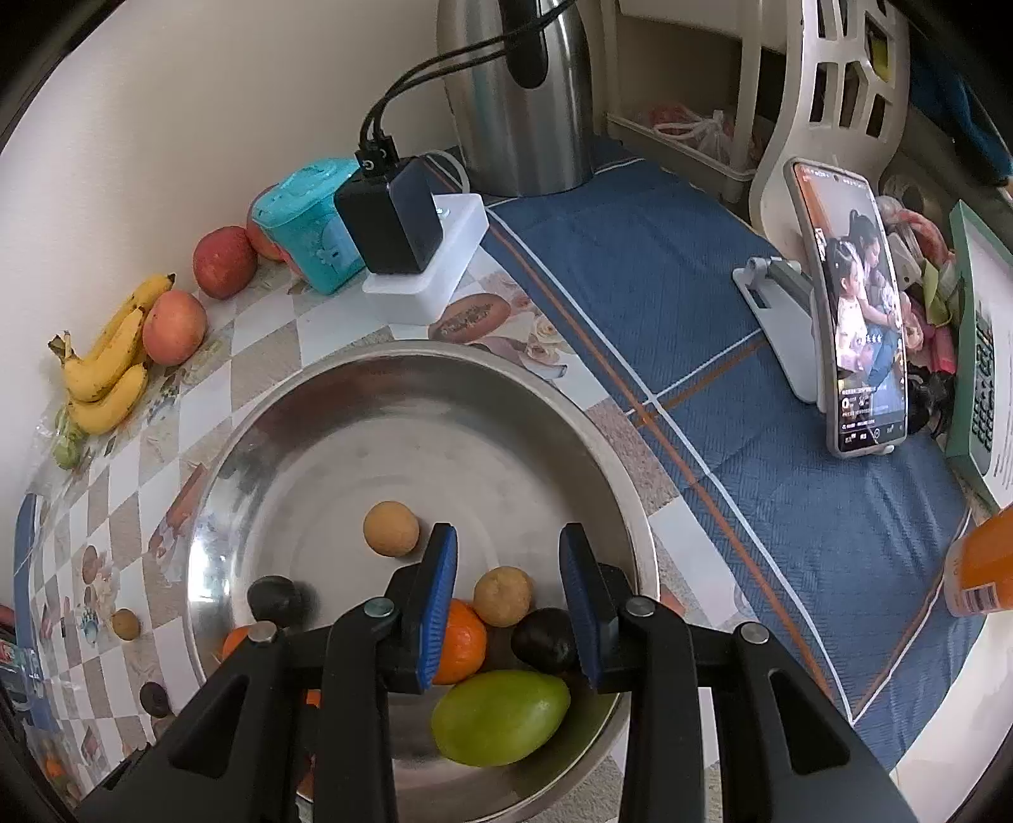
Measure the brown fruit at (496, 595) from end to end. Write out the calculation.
Real size ≈ 2.3 cm
Edges: (473, 592), (532, 600)
Size in the image = √((532 - 473)² + (600 - 592)²) = 60 px
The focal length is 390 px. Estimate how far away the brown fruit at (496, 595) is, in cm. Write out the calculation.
Distance = focal length · real size / size in the image = 390 · 2.3 / 60 = 14.9 cm
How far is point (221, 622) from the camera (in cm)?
15.2
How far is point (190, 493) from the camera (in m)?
0.209
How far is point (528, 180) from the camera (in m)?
0.281
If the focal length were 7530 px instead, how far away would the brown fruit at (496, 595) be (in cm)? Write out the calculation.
Distance = focal length · real size / size in the image = 7530 · 2.3 / 60 = 288.6 cm
